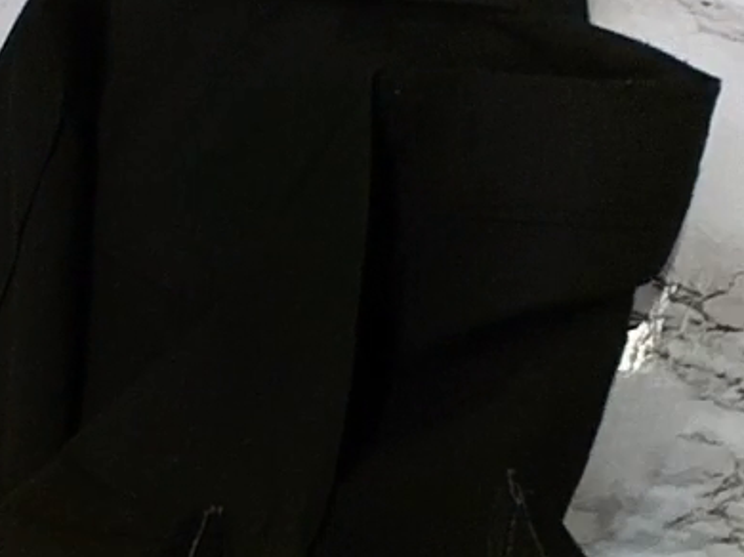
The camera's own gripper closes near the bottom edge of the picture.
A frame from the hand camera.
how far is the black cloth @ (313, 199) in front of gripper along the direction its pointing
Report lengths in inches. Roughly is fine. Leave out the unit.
3
